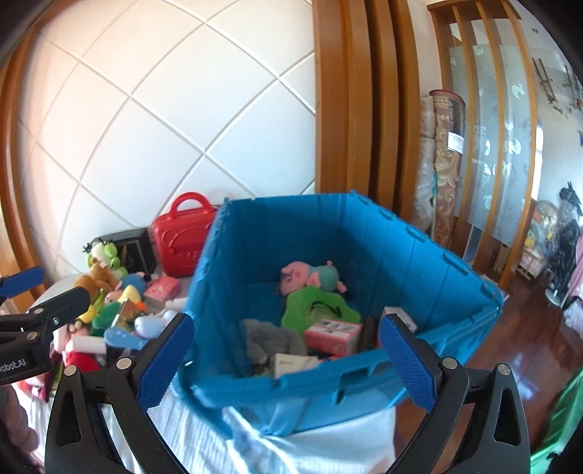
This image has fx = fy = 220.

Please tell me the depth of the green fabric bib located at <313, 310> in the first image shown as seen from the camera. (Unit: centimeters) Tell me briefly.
It's roughly 57 cm from the lens.

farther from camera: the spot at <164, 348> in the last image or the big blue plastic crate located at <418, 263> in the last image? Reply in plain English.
The big blue plastic crate located at <418, 263> in the last image, by depth.

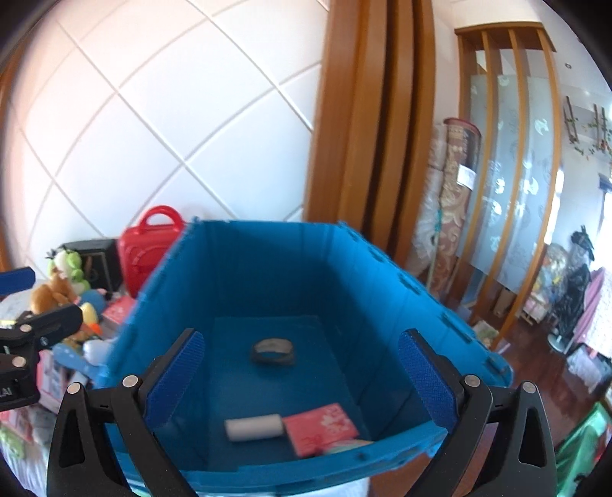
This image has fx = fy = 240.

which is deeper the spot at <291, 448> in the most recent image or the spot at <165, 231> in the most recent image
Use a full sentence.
The more distant is the spot at <165, 231> in the most recent image.

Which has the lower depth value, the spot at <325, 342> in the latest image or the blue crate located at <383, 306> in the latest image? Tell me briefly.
the blue crate located at <383, 306> in the latest image

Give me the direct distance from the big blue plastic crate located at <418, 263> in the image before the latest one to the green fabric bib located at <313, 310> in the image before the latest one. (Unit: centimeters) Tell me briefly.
It's about 30 cm.

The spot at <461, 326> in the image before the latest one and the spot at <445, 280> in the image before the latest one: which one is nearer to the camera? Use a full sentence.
The spot at <461, 326> in the image before the latest one is closer to the camera.

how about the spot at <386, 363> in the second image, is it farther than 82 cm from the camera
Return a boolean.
False

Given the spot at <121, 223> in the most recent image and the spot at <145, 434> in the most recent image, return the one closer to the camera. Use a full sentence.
The spot at <145, 434> in the most recent image is nearer.

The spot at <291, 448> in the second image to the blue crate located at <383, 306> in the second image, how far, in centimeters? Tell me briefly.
approx 31 cm

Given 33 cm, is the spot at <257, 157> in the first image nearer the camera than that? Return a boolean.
False

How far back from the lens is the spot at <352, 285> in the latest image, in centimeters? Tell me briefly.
52 cm, roughly.

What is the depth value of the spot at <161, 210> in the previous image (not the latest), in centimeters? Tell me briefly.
Its depth is about 79 cm.

